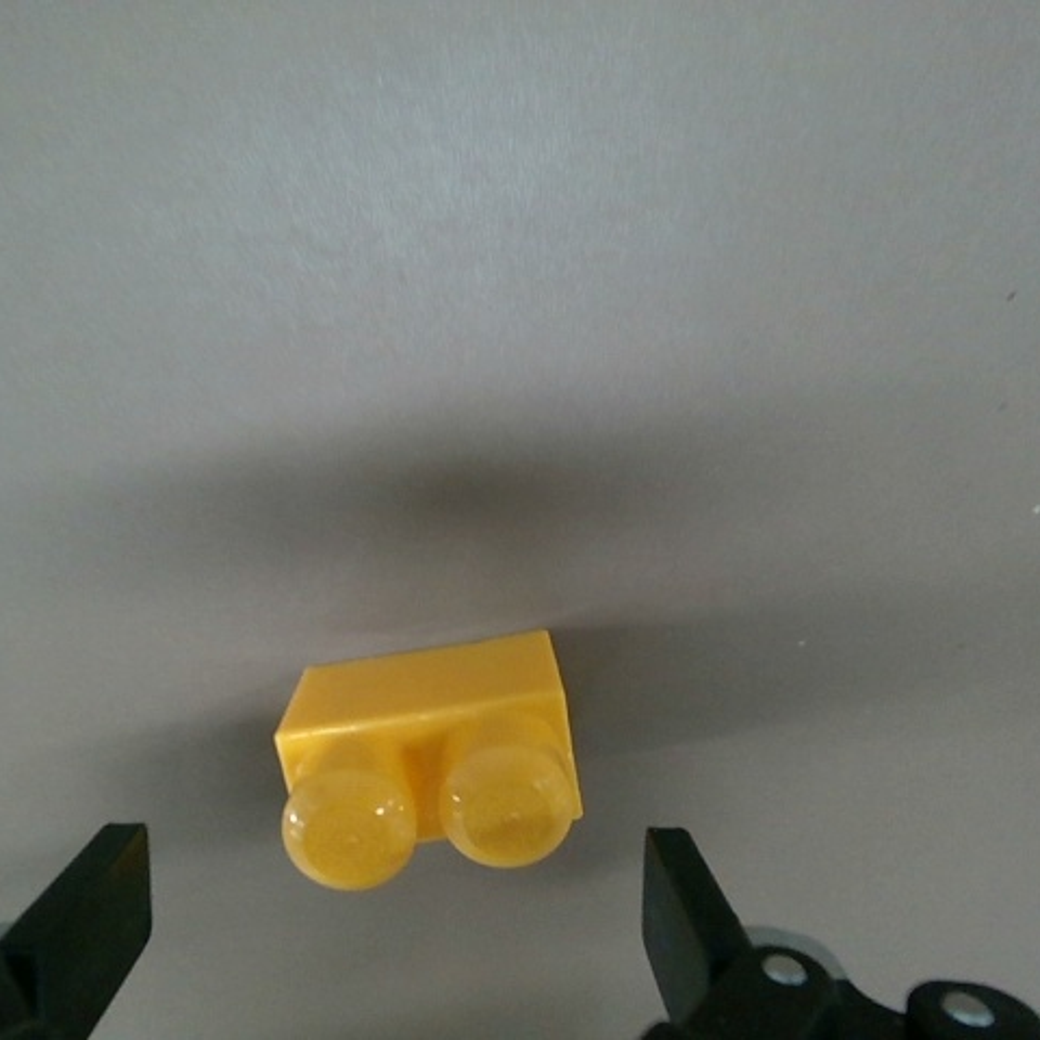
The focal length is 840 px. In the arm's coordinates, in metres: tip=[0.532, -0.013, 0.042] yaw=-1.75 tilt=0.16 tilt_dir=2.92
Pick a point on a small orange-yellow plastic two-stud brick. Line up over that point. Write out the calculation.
Small orange-yellow plastic two-stud brick: pixel (427, 763)
Where the gripper would land: (400, 844)
Gap right in the picture ~ 0.004 m
Gap up in the picture ~ 0.009 m
Picture right, in the arm's axes = (cos(yaw), sin(yaw)) = (cos(-1.75), sin(-1.75)) = (-0.178, -0.984)
Picture up, in the arm's axes = (-sin(yaw), cos(yaw)) = (0.984, -0.178)
Move = gap right * picture right + gap up * picture up = 0.004 * (-0.178, -0.984) + 0.009 * (0.984, -0.178) = (0.008, -0.006) m
Target = tip + move = (0.532, -0.013) + (0.008, -0.006) = (0.540, -0.019) m
Distance to move = sqrt(0.008**2 + (-0.006)**2) = 0.010 m
Already lined up (within 0.02 m)? 0.010 < 0.02, so yes
